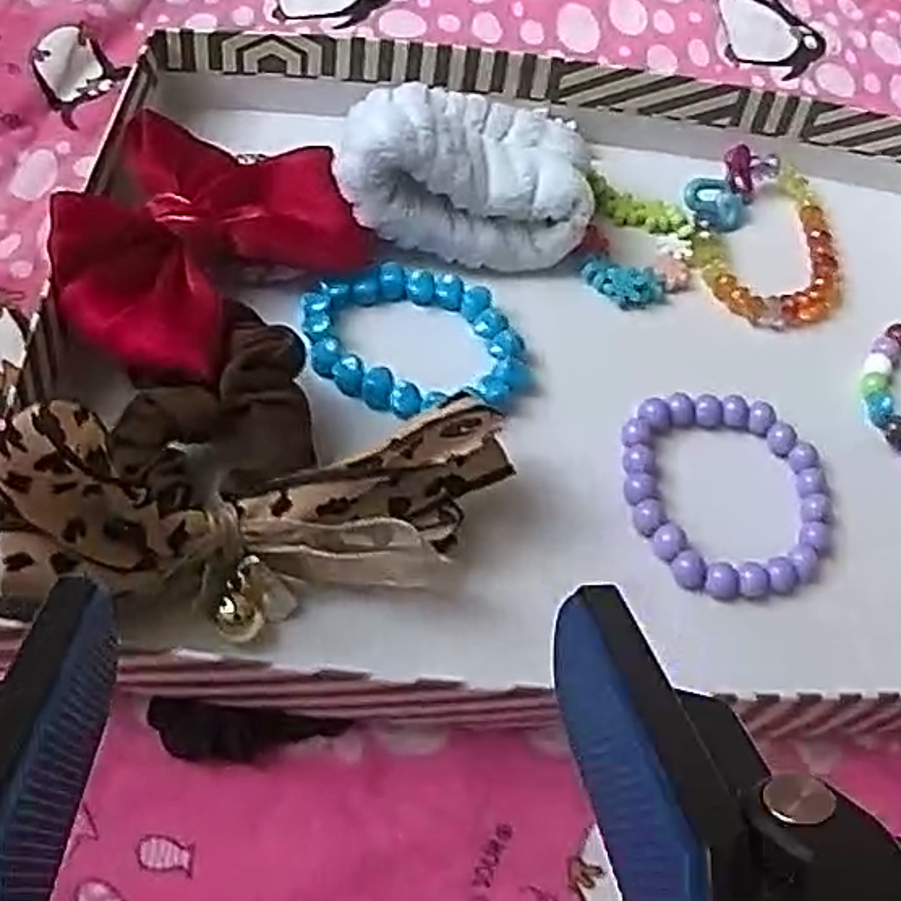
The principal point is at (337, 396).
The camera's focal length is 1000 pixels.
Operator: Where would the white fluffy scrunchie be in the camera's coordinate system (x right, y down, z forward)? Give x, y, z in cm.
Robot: (4.1, -6.0, 29.8)
